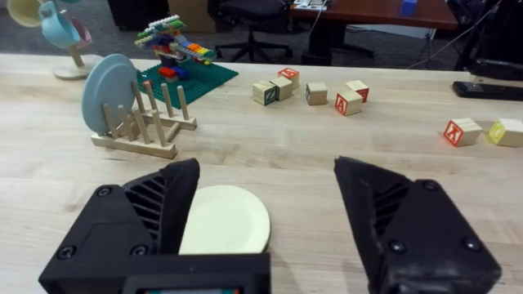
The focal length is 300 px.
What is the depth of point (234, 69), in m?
0.623
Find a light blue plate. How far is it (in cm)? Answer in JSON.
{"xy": [108, 89], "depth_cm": 39.0}
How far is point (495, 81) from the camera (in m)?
0.552
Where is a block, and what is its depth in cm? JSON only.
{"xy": [462, 131], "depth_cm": 42.1}
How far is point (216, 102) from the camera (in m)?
0.526
